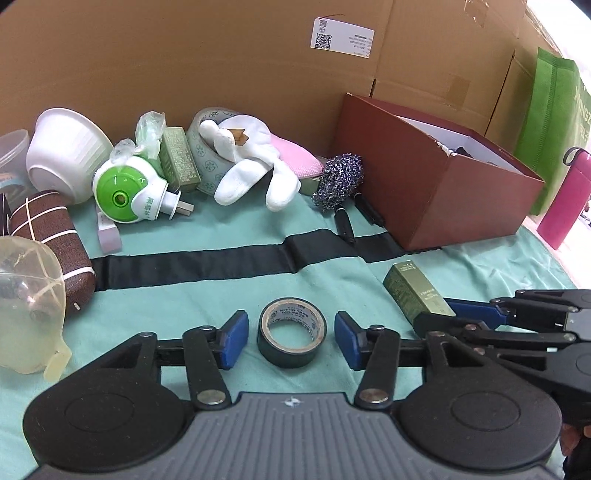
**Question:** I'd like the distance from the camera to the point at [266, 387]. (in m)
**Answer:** 0.138 m

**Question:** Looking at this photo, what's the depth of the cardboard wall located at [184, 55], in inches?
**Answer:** 8.2 in

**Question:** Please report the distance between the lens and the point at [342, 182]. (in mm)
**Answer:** 258 mm

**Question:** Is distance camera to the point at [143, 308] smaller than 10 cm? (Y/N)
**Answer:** N

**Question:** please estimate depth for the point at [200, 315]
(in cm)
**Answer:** 16.5 cm

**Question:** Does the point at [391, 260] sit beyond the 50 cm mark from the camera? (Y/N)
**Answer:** N

